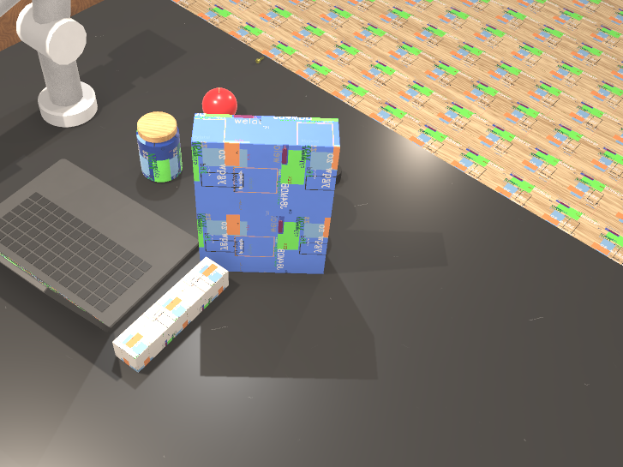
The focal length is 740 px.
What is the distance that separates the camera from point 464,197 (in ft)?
4.381

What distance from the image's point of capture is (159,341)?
1.068 metres

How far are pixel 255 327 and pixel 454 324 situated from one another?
1.014ft

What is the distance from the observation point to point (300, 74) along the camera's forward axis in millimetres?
2699

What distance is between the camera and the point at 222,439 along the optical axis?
100.6 cm

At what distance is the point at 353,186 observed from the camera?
133.4cm

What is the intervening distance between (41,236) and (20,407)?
0.299 m

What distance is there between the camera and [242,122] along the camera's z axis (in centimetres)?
100.6

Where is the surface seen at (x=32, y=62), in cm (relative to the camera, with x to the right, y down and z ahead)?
(-56.7, -34.9, 150.1)

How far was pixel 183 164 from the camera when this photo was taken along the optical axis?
1.342 meters

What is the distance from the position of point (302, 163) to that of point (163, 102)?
0.545 m

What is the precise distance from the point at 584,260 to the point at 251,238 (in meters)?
0.570

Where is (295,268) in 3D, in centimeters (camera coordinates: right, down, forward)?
(-2.6, 5.6, 118.8)

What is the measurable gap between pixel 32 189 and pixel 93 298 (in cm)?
26.4

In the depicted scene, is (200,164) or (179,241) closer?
(200,164)

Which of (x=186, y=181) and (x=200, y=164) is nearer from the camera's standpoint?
(x=200, y=164)

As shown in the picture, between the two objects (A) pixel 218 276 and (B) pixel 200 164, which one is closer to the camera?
(B) pixel 200 164

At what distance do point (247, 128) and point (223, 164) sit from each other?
58mm

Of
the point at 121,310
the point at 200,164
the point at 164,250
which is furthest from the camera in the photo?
the point at 164,250

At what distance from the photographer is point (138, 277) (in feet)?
3.791

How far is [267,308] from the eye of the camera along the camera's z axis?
1.149 metres

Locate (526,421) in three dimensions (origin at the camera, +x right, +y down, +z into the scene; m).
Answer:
(0.306, 0.267, 1.056)

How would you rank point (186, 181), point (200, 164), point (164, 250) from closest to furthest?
point (200, 164) → point (164, 250) → point (186, 181)
